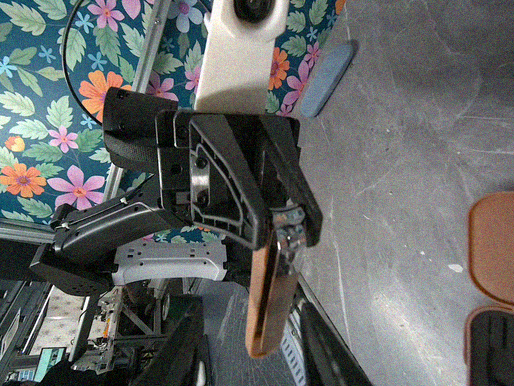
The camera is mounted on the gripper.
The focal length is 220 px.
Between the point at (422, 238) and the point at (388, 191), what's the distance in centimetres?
8.0

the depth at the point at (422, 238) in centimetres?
31.6

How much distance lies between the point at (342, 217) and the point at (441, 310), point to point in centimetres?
17.6

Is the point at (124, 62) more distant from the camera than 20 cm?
Yes.

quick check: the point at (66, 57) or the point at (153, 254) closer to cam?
point at (153, 254)

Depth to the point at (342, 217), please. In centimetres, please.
42.0

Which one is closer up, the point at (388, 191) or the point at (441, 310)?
point at (441, 310)

